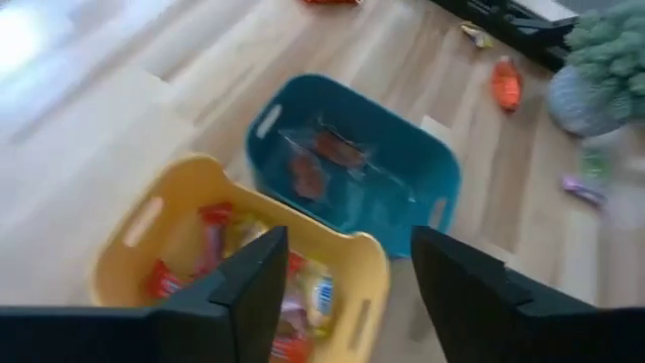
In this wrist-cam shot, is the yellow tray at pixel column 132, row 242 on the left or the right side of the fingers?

Going by the photo, left.

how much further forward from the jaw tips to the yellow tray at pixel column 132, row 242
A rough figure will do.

Estimated 7 centimeters.

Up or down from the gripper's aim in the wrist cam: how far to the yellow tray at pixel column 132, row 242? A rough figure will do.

About 4 centimeters down.

